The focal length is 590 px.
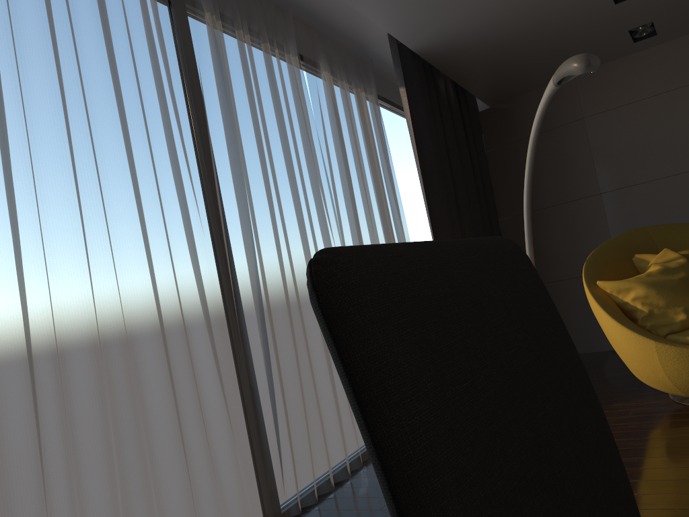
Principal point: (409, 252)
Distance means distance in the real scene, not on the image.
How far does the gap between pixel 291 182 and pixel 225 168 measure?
0.49 m

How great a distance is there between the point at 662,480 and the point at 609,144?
3539 mm

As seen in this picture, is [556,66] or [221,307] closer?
[221,307]

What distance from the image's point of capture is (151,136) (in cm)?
239

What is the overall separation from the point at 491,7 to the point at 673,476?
2.77 m

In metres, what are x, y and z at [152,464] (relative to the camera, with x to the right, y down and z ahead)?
(-0.91, 0.75, 2.09)

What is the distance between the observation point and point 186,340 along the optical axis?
2282mm

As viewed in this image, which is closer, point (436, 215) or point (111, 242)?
point (111, 242)

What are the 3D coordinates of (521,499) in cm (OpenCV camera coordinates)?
(7, 16, 37)

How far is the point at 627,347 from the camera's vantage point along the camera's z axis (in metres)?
3.03

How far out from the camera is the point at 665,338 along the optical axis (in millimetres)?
2971

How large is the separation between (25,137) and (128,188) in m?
0.38

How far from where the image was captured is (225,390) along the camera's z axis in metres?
2.47

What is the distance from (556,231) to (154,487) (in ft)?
14.0

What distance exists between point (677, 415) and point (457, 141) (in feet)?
9.57

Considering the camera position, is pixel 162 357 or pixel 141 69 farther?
pixel 141 69

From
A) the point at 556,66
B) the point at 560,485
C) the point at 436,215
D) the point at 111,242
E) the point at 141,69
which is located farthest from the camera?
the point at 556,66

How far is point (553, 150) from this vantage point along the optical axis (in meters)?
5.50

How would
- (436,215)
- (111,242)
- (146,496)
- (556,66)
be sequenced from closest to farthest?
(146,496), (111,242), (436,215), (556,66)

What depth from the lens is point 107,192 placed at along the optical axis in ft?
7.08

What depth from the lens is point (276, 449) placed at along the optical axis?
2.63 meters

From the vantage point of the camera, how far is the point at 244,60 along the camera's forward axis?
118 inches

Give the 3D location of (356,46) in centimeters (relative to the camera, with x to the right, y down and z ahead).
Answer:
(-38, -148, 425)
